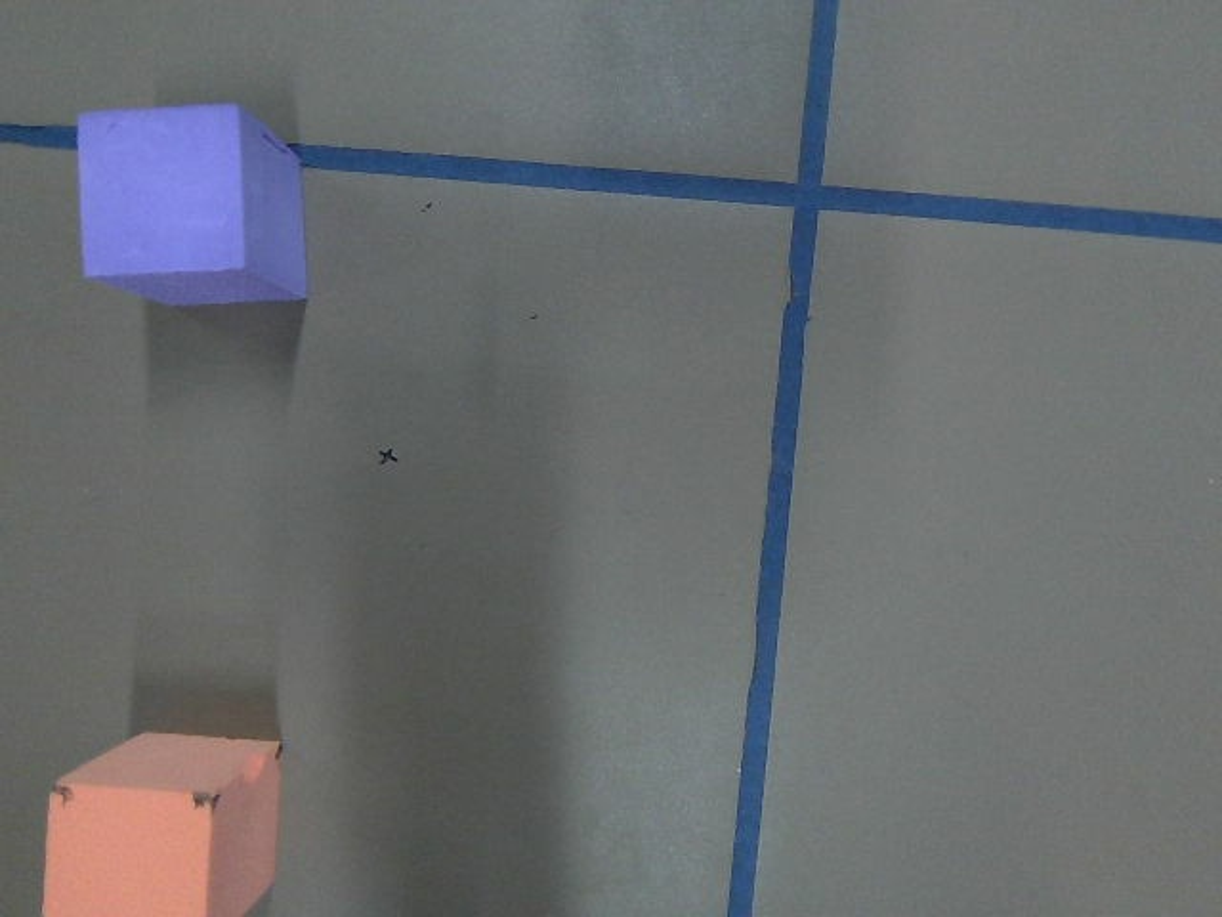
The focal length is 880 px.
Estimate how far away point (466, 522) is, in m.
0.37
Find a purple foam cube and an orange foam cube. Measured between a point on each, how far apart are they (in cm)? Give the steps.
Purple foam cube: at (191, 199), depth ≈ 31.5 cm
Orange foam cube: at (165, 831), depth ≈ 31.1 cm
Difference across the image ≈ 22.4 cm
Depth difference = 31.5 − 31.1 = 0.4 cm
Distance = √(difference across the image² + depth difference²) = √(22.4² + 0.4²) = 22.4 cm
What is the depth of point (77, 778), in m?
0.32
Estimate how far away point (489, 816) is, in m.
0.37
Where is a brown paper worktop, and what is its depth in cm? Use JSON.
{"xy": [993, 574], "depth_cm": 36.8}
